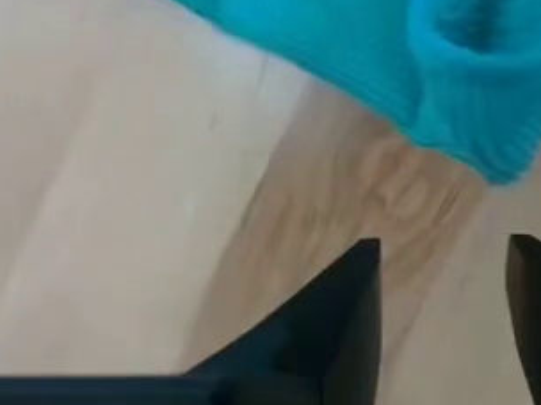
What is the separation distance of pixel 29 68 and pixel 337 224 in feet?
0.265

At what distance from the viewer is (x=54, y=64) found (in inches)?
5.69

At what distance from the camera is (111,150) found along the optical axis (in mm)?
146

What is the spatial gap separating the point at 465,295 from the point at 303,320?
0.074 metres

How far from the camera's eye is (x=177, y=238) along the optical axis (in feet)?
0.481

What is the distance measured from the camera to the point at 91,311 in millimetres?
155

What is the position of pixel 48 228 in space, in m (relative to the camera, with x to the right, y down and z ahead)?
(-0.052, 0.006, 0.153)

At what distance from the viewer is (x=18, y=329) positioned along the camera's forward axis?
16.1 cm

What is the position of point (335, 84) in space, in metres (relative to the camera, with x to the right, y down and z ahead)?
(0.015, -0.026, 0.127)

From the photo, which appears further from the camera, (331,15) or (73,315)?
(73,315)

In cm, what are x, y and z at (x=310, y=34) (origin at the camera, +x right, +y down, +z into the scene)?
(0.9, -3.7, 12.5)

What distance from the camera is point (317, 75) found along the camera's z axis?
0.128 meters

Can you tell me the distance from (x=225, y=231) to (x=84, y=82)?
48 millimetres

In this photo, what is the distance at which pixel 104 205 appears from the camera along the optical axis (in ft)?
0.489

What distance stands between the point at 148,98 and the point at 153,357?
0.064m

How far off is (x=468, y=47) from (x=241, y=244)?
0.231 feet

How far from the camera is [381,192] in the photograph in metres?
0.133

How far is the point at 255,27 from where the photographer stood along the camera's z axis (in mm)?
128

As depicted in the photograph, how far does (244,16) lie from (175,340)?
80mm
